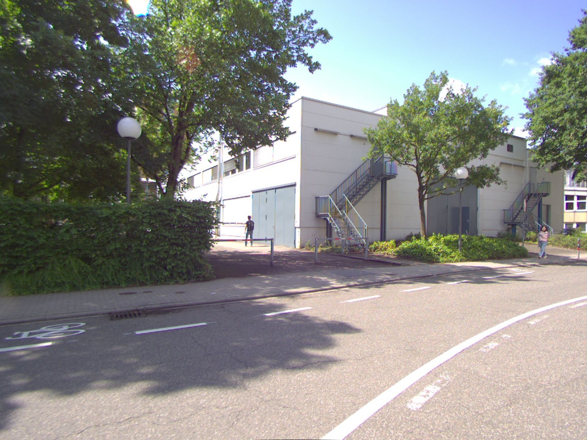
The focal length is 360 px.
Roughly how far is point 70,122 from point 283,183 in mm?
11350

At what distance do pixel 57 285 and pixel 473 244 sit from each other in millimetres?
15978

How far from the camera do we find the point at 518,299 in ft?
23.4

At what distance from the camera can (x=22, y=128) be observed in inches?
401

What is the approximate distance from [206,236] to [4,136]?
6192 mm

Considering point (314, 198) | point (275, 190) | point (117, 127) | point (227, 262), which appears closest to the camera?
point (117, 127)

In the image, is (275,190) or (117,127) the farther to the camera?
(275,190)

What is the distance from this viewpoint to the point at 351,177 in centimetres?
2114

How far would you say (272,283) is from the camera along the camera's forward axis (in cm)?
875

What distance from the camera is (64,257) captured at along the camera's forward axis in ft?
25.8

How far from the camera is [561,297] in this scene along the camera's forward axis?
737cm

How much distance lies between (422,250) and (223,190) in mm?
18911

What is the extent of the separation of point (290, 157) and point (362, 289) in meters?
12.8

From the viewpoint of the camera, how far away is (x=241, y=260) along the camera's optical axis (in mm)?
12897

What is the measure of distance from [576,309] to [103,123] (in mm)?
12341

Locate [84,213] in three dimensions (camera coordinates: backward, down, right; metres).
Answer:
(-8.03, -0.13, -4.60)

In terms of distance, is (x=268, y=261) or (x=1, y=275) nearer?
(x=1, y=275)

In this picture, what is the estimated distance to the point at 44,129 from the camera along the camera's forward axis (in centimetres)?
1073

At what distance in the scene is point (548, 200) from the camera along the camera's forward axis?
107ft

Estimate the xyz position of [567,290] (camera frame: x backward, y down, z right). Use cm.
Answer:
(-811, 155, 622)

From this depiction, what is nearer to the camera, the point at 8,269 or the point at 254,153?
the point at 8,269

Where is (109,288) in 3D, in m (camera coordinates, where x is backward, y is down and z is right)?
(-8.04, 1.45, -4.07)

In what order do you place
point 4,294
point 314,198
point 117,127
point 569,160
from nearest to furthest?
point 4,294 → point 117,127 → point 314,198 → point 569,160
